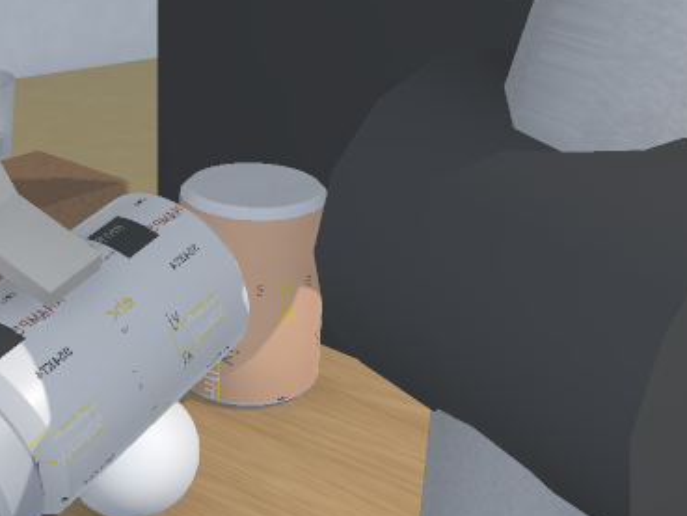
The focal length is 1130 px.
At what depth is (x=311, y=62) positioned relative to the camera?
1.059 meters

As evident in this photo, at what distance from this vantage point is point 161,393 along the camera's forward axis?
0.335 m

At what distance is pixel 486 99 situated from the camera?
24.9cm

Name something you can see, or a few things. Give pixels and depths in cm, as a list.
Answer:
- jar (51, 379): 30.3 cm
- can (274, 276): 55.1 cm

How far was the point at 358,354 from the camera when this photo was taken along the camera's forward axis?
0.284 meters

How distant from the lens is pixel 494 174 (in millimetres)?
232

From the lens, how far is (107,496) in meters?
0.465

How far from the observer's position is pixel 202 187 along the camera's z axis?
0.560 metres
